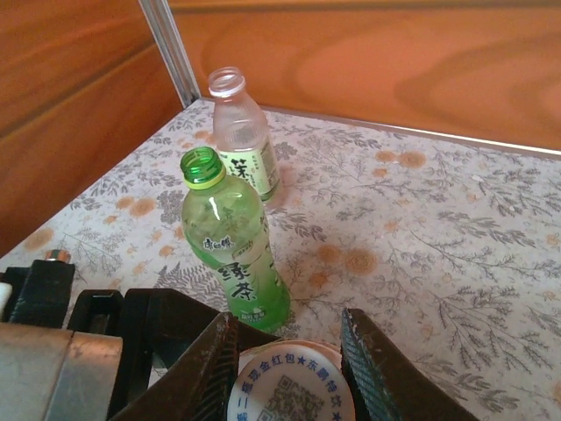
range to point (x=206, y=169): 0.231 m
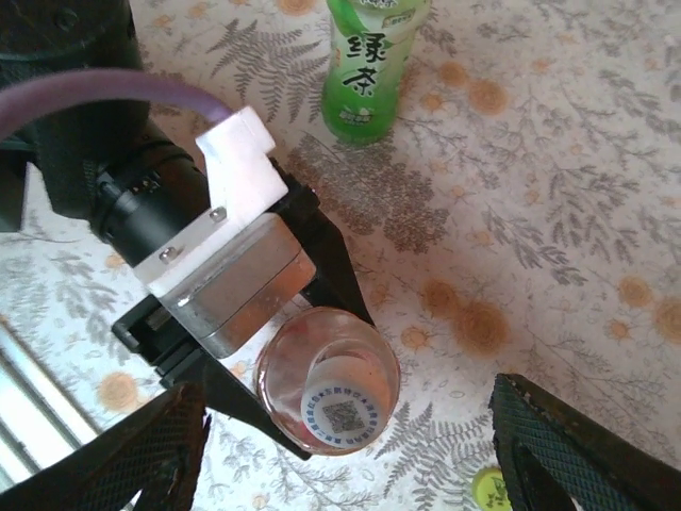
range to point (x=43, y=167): 0.164 m
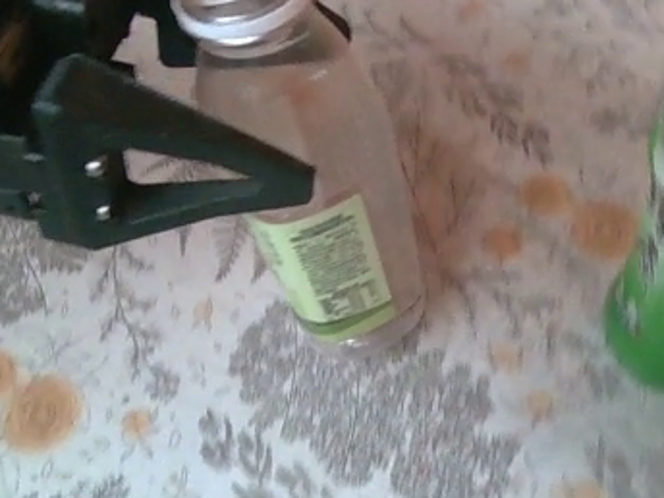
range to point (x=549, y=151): 0.421 m
